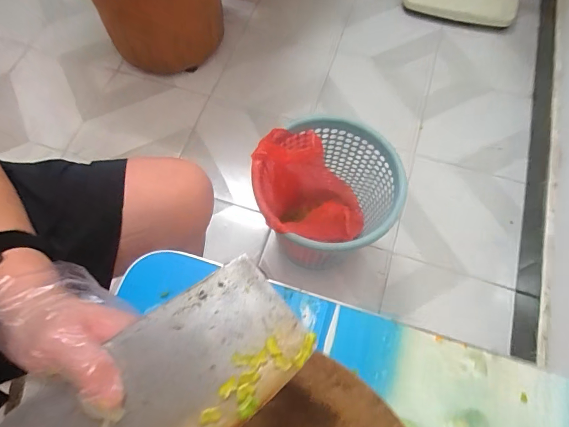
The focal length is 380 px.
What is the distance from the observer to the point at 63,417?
0.224m

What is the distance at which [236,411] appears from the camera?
23.4 centimetres

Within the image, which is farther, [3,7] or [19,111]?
[3,7]

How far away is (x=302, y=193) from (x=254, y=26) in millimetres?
752

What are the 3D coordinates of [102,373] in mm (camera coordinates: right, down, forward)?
(-108, 95, 224)

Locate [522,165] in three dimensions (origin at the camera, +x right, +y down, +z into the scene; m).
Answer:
(0.614, -0.124, 0.977)

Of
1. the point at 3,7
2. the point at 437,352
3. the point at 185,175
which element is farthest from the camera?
the point at 3,7

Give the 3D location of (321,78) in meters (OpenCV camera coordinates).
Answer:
(0.124, -0.457, 1.281)

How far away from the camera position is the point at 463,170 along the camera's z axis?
1008mm

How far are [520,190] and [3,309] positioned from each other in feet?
3.498

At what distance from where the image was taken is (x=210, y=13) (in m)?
0.953

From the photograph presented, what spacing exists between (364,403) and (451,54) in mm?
1160

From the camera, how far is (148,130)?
3.404 feet

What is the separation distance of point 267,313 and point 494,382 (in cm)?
25.2

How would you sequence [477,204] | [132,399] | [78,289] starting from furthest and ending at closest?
[477,204] > [78,289] > [132,399]

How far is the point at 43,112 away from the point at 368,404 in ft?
3.590

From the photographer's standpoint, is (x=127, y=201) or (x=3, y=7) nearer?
(x=127, y=201)

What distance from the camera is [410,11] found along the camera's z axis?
3.979 ft

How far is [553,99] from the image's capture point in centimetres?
95.5

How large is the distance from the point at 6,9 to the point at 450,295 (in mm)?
1558

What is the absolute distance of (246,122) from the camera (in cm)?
101.1

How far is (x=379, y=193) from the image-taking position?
2.557 ft

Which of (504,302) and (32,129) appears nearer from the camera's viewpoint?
(504,302)
